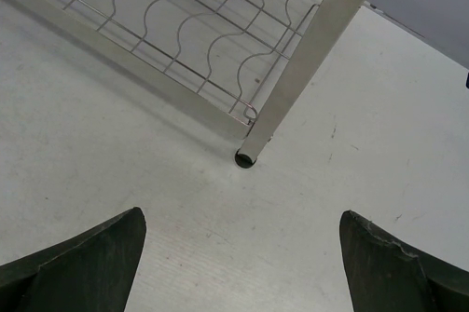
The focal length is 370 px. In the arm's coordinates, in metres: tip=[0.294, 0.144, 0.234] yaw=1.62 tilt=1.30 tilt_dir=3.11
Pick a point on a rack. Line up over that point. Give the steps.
Rack: at (212, 26)
Where the gripper would land: (190, 283)
Offset right in the picture: about 0.001 m
Offset up in the picture: about 0.307 m
Picture right, in the arm's axes = (cos(yaw), sin(yaw)) = (cos(1.62), sin(1.62)) = (-0.049, 0.999)
Picture up, in the arm's axes = (-sin(yaw), cos(yaw)) = (-0.999, -0.049)
Move = offset right * picture right + offset up * picture up = 0.001 * (-0.049, 0.999) + 0.307 * (-0.999, -0.049) = (-0.307, -0.014) m
Goal = tip + move = (0.294, 0.144) + (-0.307, -0.014) = (-0.013, 0.130) m
Length of the move = sqrt((-0.307)^2 + (-0.014)^2) = 0.307 m
Lined up already (within 0.02 m)? 0.307 >= 0.02, so no
